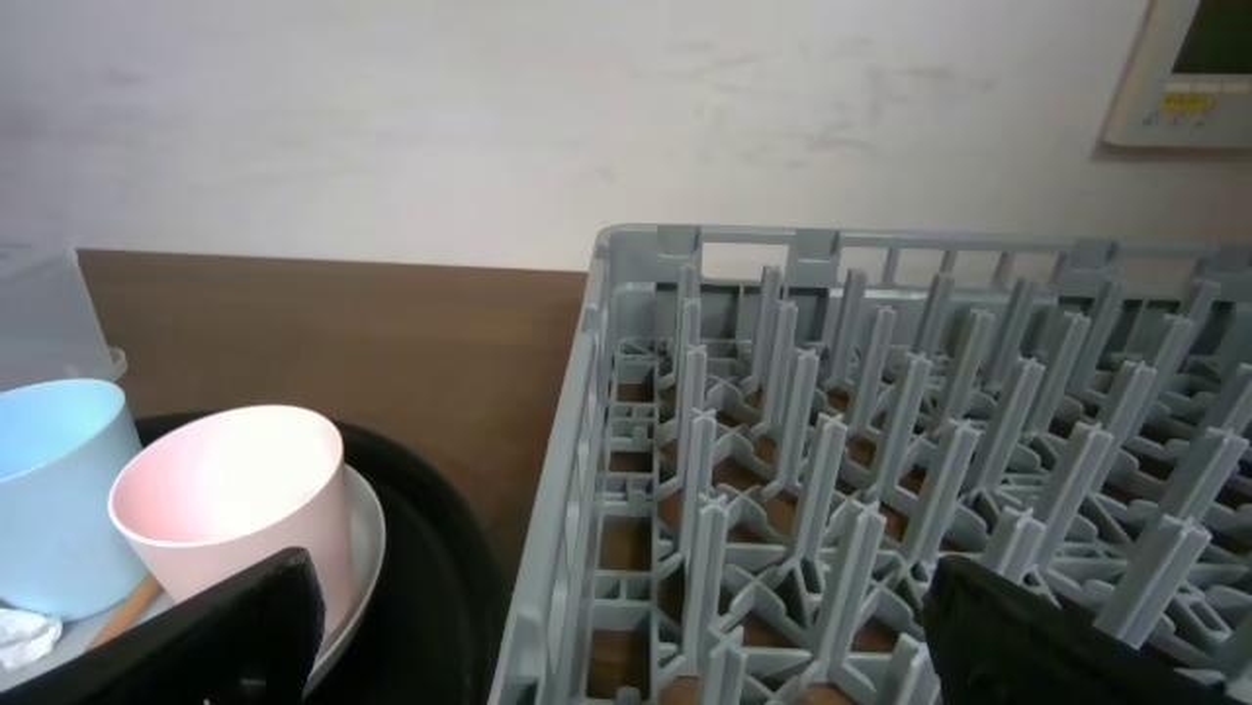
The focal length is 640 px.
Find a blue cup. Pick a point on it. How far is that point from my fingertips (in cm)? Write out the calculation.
Where the fingertips would meet: pixel (619, 584), depth ≈ 9.5 cm
Blue cup: pixel (71, 568), depth ≈ 25.1 cm
Ahead = object depth - fingertip depth = 25.1 - 9.5 = 15.6 cm
Right of the fingertips ≈ -21.9 cm
Down from the fingertips ≈ 5.2 cm
Distance = √(ahead² + right² + down²) = √(15.6² + (-21.9)² + 5.2²) = 27.4 cm
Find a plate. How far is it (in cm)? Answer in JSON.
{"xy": [366, 527], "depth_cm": 26.7}
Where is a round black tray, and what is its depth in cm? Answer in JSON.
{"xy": [419, 657], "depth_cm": 26.4}
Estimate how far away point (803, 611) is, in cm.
26.9
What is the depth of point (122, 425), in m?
0.26
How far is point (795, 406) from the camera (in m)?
0.33
